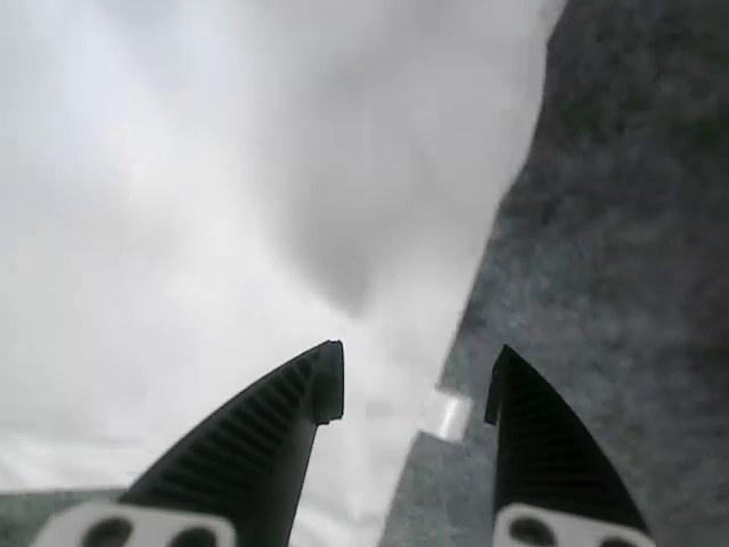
[request] How far is point [240, 415] from me, looking through this camera? Report lengths in inches.
[reply] approximately 4.0 inches
[request] How far is point [88, 419] from me, looking through this camera? Report lengths in inches.
[reply] approximately 7.1 inches
[request] How far is point [305, 432] from me, looking through this camera? Report lengths in inches.
[reply] approximately 4.3 inches
[request] How far is point [376, 239] from me, looking through this camera? Report lengths in inches.
[reply] approximately 5.9 inches
